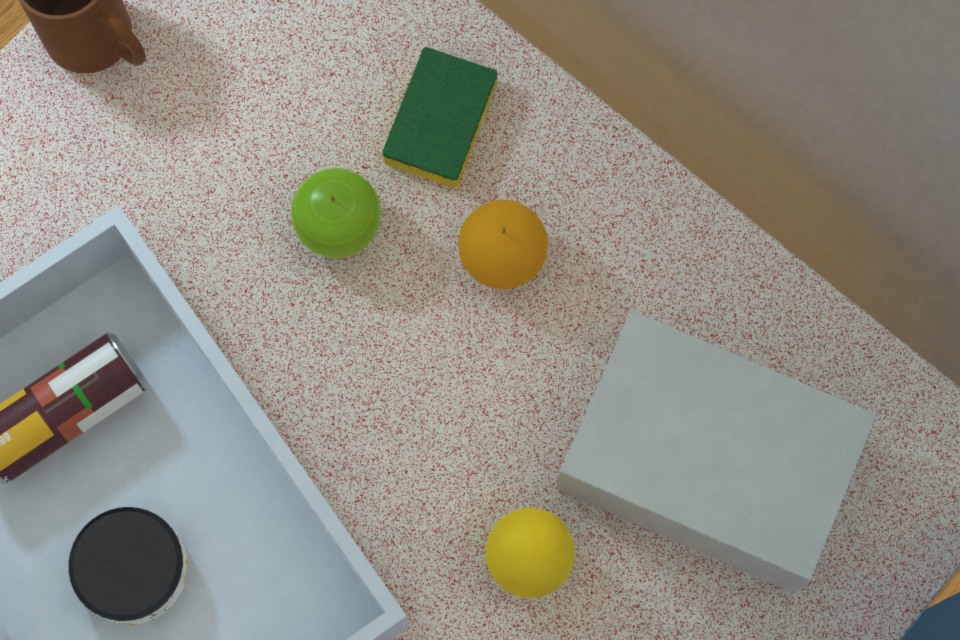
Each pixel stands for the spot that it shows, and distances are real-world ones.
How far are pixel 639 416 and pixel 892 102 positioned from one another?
29.5cm

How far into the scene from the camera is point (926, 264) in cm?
148.9

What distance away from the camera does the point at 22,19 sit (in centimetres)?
249.7

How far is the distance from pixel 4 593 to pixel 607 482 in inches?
18.24

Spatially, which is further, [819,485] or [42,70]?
[42,70]

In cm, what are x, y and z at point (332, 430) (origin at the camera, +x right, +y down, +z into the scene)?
(-11.4, 8.5, 149.9)

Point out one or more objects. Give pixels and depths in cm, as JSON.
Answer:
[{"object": "box", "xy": [716, 452], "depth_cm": 141.9}, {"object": "ball", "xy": [530, 552], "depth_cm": 140.7}]

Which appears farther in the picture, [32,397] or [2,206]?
[2,206]

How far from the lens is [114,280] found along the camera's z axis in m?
1.53

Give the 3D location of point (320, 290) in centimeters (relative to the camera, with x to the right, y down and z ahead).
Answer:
(-12.6, -2.3, 152.8)

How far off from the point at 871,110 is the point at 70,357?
2.038 feet

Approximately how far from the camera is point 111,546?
1437 mm

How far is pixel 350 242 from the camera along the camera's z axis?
1488 mm

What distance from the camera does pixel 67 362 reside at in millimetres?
1464

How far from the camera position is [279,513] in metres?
1.48

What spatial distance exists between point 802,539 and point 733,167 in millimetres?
358

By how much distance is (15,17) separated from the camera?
8.193ft
